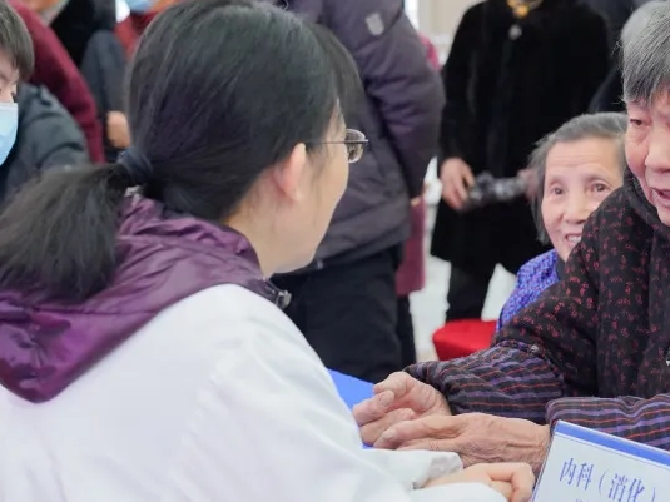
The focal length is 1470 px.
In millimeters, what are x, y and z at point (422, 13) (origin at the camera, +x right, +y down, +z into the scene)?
(527, -1434, 8908)

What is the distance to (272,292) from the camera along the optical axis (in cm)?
131

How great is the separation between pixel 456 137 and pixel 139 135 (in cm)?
350

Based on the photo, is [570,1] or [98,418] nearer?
[98,418]

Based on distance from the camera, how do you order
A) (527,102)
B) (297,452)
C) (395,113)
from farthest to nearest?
(527,102), (395,113), (297,452)

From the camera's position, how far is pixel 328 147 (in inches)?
56.2

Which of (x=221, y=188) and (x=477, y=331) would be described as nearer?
(x=221, y=188)

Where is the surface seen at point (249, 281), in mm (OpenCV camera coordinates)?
(-73, 26, 1268)

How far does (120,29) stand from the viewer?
536cm

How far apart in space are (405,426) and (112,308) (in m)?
0.66

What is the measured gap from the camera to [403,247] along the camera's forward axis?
3736mm

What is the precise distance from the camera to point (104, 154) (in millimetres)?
4236

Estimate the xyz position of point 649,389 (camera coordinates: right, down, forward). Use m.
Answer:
(0.41, 0.18, 1.95)

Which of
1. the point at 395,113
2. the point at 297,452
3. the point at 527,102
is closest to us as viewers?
the point at 297,452

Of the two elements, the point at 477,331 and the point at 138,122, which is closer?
the point at 138,122

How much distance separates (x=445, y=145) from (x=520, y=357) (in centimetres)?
277

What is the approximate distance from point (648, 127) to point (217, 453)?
94cm

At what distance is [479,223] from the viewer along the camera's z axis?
15.7 ft

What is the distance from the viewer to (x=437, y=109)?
3559mm

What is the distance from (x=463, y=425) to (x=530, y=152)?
114 inches

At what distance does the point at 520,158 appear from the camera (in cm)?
468

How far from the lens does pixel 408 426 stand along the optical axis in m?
1.81

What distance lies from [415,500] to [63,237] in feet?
1.45
